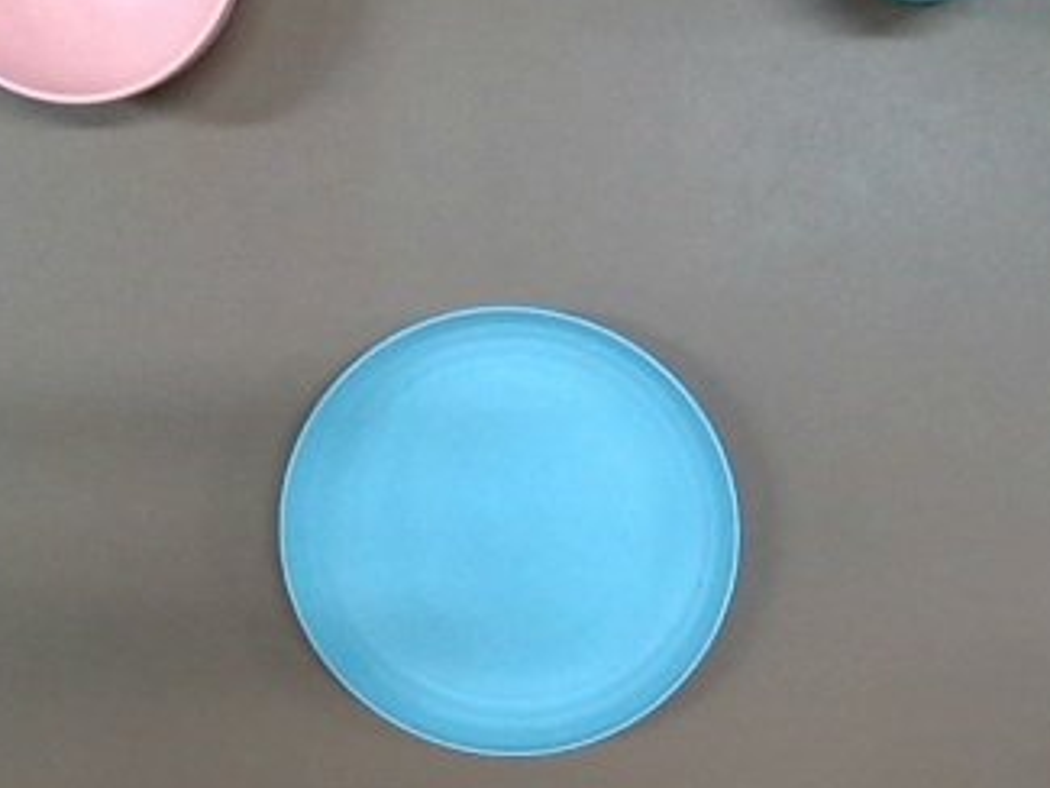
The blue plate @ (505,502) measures 20.2 centimeters across.
